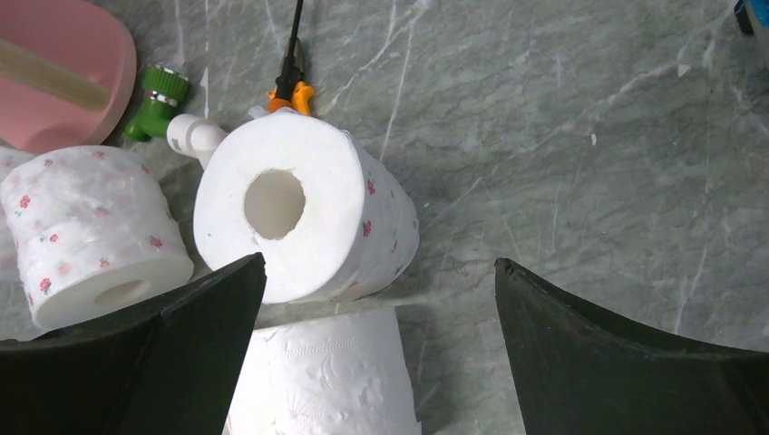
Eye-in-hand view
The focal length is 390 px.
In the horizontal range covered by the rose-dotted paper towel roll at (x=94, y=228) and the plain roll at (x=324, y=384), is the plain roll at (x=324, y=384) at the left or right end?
right
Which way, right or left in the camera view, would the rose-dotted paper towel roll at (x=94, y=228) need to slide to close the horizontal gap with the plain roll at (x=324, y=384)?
right
